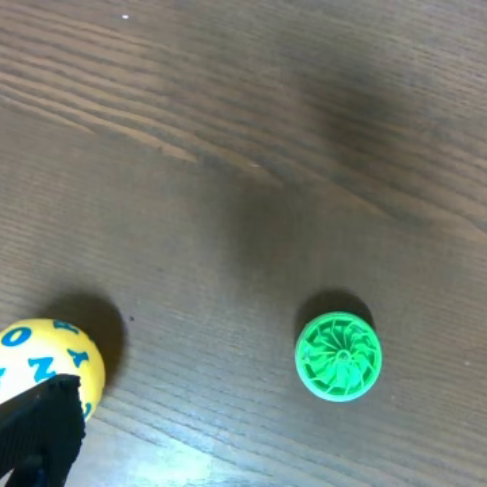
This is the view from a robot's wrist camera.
Counting only the direction the gripper points, the green disc is ahead of the jaw tips by 5 inches.
The off-center distance of the yellow ball from the gripper centerline is 5 inches to the left.
With the gripper as reference, the green disc sits to the right.
Only counting the approach direction, the yellow ball is forward of the fingertip plane by 4 inches.
